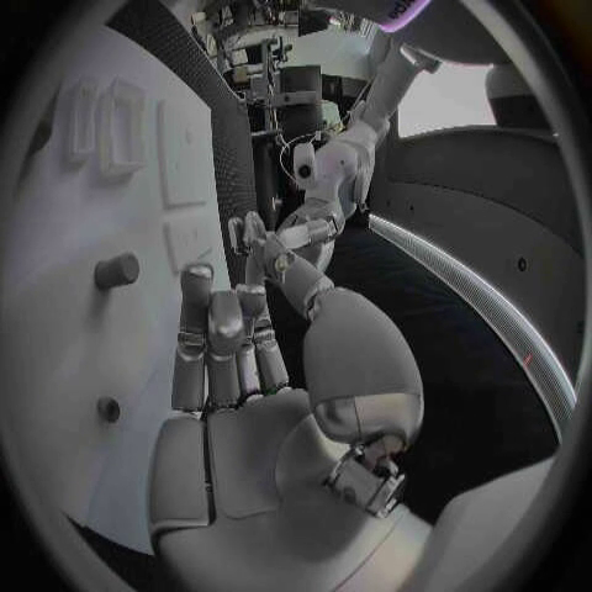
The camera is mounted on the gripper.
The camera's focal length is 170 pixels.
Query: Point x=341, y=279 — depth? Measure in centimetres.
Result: 166.4
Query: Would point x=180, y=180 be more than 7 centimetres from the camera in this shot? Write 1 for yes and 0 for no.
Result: 1
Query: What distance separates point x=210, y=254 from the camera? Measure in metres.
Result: 0.260
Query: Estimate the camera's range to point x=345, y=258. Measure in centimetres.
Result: 205.5
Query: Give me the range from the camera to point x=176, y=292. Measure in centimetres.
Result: 16.9
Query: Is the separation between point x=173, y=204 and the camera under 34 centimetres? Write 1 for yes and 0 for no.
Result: 1
